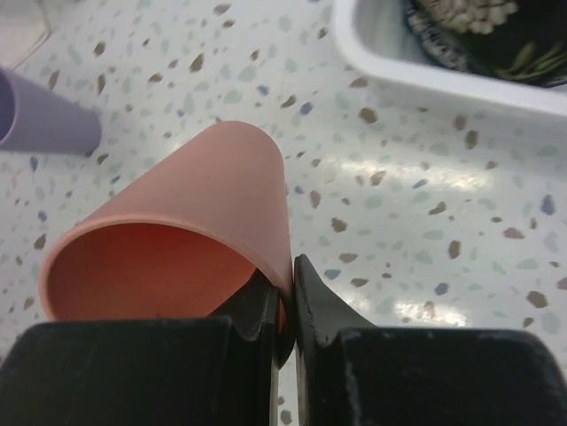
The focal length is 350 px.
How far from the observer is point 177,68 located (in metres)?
0.430

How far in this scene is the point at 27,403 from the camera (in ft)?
0.097

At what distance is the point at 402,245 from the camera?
1.275 feet

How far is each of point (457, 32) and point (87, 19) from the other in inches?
17.71

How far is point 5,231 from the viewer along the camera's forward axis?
0.489 m

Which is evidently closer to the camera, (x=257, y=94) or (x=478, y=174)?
(x=478, y=174)

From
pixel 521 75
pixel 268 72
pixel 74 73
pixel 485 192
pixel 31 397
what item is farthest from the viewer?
pixel 74 73

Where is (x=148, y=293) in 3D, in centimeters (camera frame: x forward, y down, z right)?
(15.0, 3.2, -6.1)

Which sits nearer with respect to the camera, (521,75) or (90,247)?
(90,247)

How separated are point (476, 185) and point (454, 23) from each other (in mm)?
161

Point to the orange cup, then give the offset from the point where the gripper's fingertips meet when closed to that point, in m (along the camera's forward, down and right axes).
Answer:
(204, 203), offset (-0.041, -0.022, -0.026)

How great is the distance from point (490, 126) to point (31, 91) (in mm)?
474

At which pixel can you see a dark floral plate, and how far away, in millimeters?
[497,35], 310 millimeters

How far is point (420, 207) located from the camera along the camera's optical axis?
0.384 m

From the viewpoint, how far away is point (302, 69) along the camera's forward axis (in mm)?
401

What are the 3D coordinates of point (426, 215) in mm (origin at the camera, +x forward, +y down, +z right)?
(383, -4, 150)

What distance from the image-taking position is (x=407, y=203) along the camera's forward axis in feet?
1.266

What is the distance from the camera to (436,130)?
377mm
